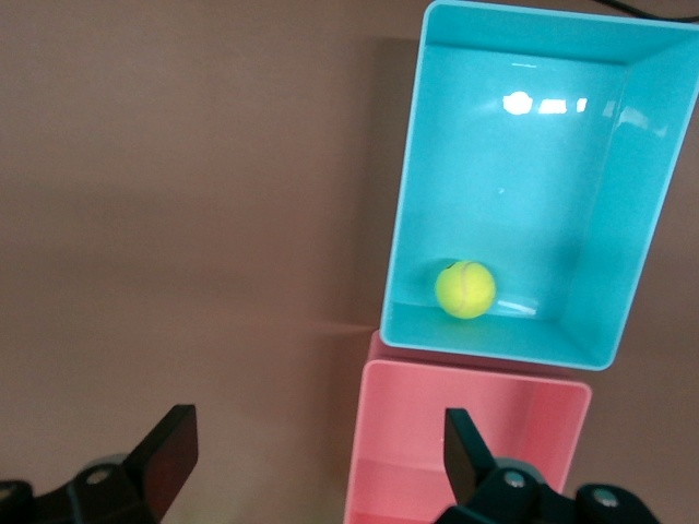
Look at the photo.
Query: Say right or left: which way should the pink bin at (528,415) move to be centred horizontally in this photo?
Result: Left
Query: Is the tennis ball too wide to fit between gripper fingers opened all the way to 4 cm? Answer yes or no.
Result: Yes
Query: Is the tennis ball down or up from the pink bin at (528,415) as it appears in the image?
Result: Up
Query: Which way should someone move the tennis ball so it appears centred left-to-right in the photo, with the camera unchanged?
Result: Left
Query: If the robot picked up the pink bin at (528,415) and carried it over to the blue bin at (549,115), would it move up or down in the image?
Result: Up
Query: Toward which side of the image, left or right, must the blue bin at (549,115) move to be horizontally centred?
Result: Left
